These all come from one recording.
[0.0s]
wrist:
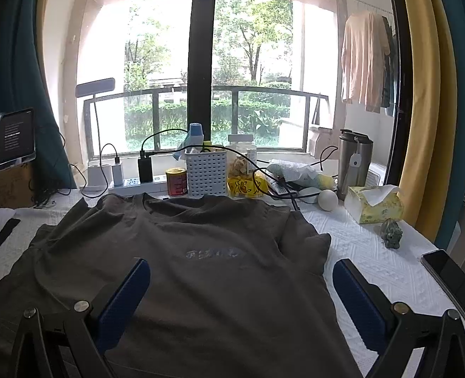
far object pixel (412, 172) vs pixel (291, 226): pixel (412, 172)
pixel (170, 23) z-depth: 149cm
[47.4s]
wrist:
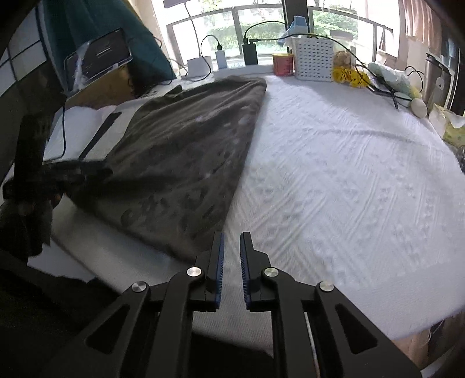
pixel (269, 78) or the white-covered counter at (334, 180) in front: the white-covered counter at (334, 180)
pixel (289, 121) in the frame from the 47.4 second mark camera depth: 24cm
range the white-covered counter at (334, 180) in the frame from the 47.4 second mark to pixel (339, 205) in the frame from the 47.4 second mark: 3cm
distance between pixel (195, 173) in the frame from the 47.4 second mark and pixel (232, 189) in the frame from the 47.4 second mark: 5cm
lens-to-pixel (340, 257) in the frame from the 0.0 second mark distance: 30cm
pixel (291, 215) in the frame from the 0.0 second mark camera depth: 40cm
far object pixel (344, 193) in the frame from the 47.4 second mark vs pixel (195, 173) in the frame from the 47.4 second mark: pixel (195, 173) in the frame from the 47.4 second mark
